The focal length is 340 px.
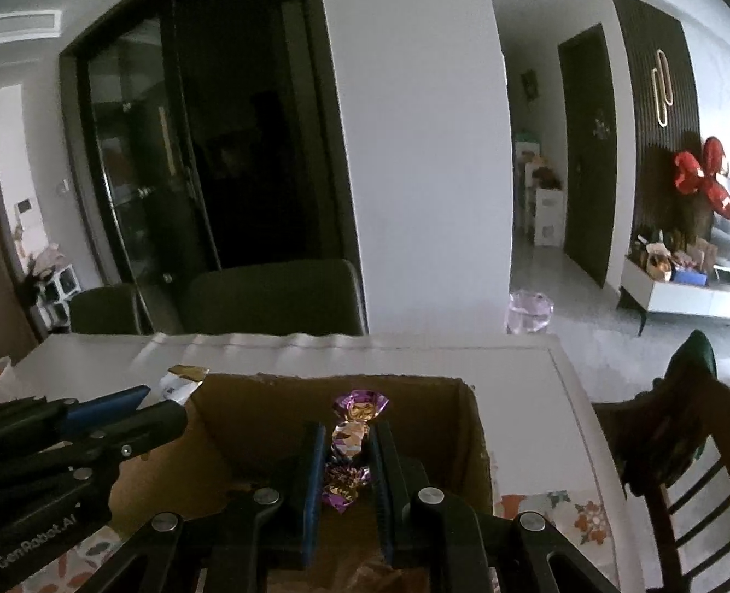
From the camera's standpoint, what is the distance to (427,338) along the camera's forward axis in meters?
0.540

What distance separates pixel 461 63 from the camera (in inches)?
37.05

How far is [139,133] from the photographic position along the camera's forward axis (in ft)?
4.249

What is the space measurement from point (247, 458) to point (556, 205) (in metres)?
3.427

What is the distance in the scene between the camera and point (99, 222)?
149.2 centimetres

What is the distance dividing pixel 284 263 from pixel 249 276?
2.91 inches

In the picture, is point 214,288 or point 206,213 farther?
point 206,213

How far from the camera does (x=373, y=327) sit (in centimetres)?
146.4

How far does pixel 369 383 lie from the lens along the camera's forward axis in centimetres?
22.9

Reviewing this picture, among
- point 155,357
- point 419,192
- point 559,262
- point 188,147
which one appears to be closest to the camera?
point 155,357

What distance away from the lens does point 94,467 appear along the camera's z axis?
0.234 ft

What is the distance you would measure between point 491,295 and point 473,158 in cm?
55.6

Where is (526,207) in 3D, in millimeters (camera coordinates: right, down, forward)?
(1675, -968, 3160)

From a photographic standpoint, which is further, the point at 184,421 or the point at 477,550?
the point at 184,421

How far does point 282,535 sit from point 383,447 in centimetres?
4.3

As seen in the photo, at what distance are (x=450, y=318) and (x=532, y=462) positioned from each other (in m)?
1.117

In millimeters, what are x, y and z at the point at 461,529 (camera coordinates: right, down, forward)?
(22, 50, 58)

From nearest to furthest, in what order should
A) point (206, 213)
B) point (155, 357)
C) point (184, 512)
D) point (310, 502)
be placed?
1. point (310, 502)
2. point (184, 512)
3. point (155, 357)
4. point (206, 213)

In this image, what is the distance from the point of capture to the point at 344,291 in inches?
23.41

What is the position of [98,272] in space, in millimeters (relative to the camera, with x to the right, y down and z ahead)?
(-1585, -205, 1558)

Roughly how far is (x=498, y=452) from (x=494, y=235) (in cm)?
103.7

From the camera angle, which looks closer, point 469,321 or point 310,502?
point 310,502

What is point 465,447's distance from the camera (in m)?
0.205
